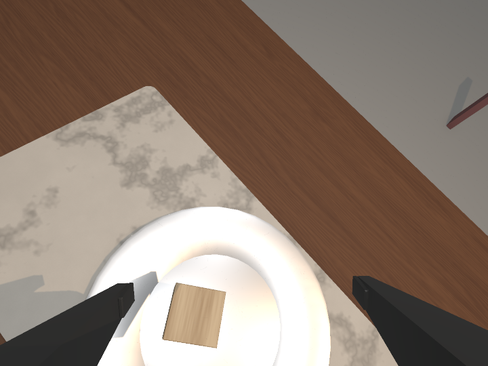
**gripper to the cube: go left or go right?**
left

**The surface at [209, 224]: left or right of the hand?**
left

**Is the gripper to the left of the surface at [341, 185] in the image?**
Yes.

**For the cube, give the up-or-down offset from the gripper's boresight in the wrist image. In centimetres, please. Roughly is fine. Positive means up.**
-9

